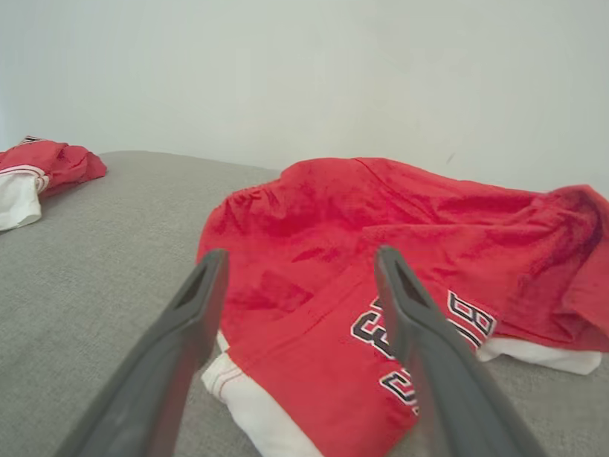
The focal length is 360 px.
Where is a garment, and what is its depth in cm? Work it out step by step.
Location: (517, 255)
Edges: (204, 383), (596, 193)
Size in the image = √((596 - 204)² + (383 - 193)²) = 436 px
Physical size ≈ 23.2 cm
Distance from the camera = focal length × physical size / size in the image = 360 × 23.2 / 436 = 19.2 cm
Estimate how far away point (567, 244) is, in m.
0.191
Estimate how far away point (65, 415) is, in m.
0.198
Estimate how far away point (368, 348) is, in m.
0.182
